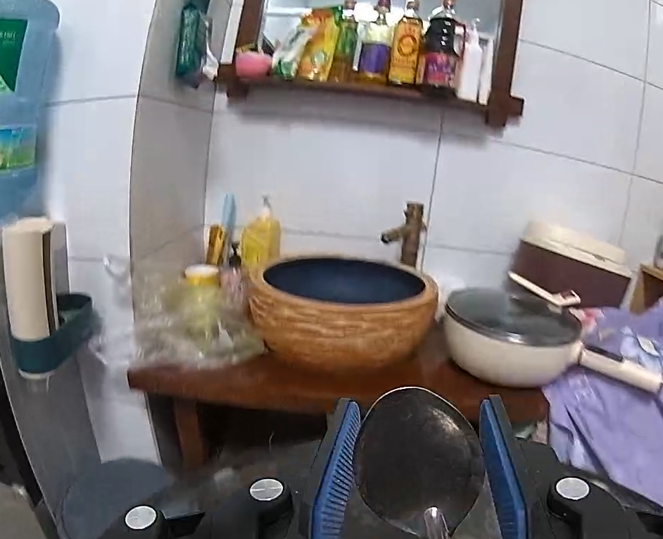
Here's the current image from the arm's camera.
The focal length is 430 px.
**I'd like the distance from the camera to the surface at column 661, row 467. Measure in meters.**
0.551 m

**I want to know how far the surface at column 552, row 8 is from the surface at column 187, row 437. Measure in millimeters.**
1378 mm

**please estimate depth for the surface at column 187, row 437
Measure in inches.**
30.9 in

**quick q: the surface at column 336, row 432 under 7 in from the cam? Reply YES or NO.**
YES

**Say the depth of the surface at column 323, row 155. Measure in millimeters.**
1076 mm

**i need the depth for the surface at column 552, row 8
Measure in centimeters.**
92.3 cm

